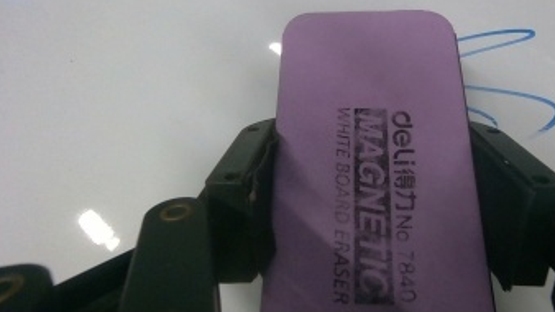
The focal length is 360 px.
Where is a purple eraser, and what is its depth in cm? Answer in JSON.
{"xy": [378, 265], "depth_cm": 7.3}
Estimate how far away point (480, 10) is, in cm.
13.9
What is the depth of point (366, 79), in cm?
8.5
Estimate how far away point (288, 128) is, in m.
0.08
